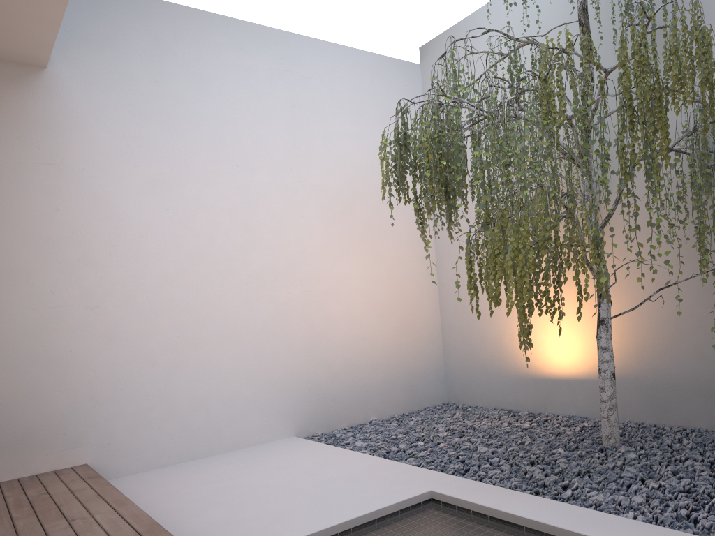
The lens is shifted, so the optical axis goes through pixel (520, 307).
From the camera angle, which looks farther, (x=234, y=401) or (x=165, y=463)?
(x=234, y=401)

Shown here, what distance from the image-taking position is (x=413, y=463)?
137 inches

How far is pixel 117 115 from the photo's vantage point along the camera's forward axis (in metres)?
3.85

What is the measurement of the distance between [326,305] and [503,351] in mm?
1509

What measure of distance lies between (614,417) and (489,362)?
1853 millimetres

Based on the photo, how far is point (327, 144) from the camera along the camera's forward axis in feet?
16.0

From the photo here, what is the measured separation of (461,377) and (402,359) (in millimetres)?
568

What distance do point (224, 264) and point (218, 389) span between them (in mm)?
903

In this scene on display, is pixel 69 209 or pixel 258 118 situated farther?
pixel 258 118

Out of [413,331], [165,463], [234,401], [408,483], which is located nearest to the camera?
[408,483]

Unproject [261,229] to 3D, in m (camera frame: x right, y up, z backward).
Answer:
(-2.00, 0.60, -4.47)

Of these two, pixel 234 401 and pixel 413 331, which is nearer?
pixel 234 401

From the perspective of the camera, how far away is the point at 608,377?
348 centimetres

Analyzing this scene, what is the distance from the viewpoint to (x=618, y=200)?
3.36m

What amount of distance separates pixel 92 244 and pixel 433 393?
113 inches

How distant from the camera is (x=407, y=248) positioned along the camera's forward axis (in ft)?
17.6

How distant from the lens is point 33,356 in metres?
3.51

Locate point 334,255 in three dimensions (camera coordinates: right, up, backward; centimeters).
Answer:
(-157, 44, -487)

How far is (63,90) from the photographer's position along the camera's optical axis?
3660 millimetres

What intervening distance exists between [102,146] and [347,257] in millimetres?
1806

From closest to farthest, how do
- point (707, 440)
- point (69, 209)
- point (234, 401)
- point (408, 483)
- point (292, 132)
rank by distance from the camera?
point (408, 483) < point (707, 440) < point (69, 209) < point (234, 401) < point (292, 132)

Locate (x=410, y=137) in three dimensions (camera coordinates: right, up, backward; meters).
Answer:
(-0.61, 0.91, -3.12)

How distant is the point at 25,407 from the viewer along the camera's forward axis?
3473 mm
